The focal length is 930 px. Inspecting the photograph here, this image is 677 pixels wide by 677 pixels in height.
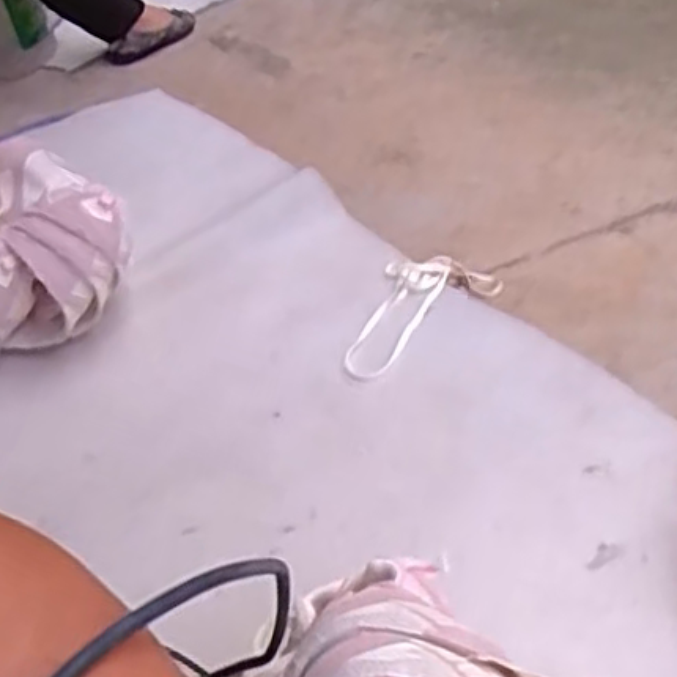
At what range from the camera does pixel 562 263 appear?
1213 millimetres

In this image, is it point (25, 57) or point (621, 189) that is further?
point (25, 57)

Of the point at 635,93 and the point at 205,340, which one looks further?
the point at 635,93

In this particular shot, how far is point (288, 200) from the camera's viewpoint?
141.2 centimetres

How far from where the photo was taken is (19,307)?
3.710ft

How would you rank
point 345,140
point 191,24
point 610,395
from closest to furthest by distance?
1. point 610,395
2. point 345,140
3. point 191,24

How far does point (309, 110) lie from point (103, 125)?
0.371 m

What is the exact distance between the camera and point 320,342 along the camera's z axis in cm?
115.5

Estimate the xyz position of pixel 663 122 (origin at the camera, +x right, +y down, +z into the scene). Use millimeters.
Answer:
(533, -353, 1474)

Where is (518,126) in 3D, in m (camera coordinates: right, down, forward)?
(0.301, -0.352, 1.512)

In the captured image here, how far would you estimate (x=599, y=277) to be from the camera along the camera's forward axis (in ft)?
3.901

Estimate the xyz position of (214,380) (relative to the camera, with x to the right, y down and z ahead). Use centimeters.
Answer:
(-14.5, 4.7, 113.0)

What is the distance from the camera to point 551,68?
5.575ft

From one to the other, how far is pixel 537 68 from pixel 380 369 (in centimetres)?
85.3

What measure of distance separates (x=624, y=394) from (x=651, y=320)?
5.68 inches

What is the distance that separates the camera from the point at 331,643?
53.0 centimetres

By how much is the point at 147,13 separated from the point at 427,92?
668mm

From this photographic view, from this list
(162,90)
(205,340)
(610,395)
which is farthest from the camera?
(162,90)

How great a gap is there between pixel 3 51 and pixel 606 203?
121.7cm

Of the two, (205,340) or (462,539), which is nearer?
(462,539)

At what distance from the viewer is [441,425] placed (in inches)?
40.51

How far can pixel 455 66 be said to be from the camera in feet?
5.770

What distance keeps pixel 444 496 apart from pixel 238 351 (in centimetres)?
34.3
